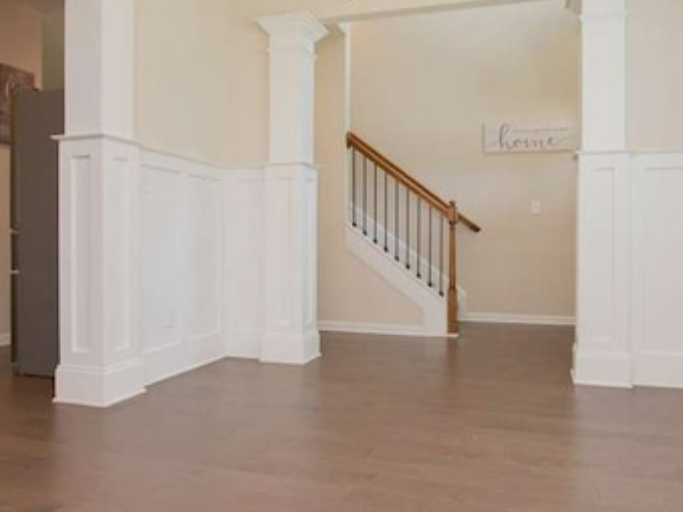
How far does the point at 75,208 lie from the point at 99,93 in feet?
1.93

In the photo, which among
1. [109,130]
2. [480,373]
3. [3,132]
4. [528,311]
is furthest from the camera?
[528,311]

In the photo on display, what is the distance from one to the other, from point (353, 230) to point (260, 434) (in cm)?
289

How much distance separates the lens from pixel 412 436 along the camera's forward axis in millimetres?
2305

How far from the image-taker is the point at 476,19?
565 cm

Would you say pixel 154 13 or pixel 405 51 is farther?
pixel 405 51

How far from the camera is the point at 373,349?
4.19 m

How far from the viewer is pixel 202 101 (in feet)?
11.9

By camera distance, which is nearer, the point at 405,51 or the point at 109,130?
the point at 109,130

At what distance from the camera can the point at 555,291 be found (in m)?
5.37

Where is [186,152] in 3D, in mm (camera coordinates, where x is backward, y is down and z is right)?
(-3505, -646, -954)

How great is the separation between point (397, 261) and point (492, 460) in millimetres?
3066

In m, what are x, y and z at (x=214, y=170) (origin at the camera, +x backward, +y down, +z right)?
(-3.82, -0.58, -0.85)

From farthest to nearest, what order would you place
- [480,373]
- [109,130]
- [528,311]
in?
[528,311] > [480,373] > [109,130]

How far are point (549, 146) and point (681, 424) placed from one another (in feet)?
11.6

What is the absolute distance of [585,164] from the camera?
3.10 metres

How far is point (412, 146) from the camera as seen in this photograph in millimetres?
5894

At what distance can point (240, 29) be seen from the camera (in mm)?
3890

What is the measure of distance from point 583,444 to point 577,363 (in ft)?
3.41

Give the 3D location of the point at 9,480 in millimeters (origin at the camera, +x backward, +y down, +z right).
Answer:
(-1933, 746, -1102)

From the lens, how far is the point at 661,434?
90.1 inches

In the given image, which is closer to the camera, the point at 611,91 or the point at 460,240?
the point at 611,91

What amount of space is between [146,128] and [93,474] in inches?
74.6
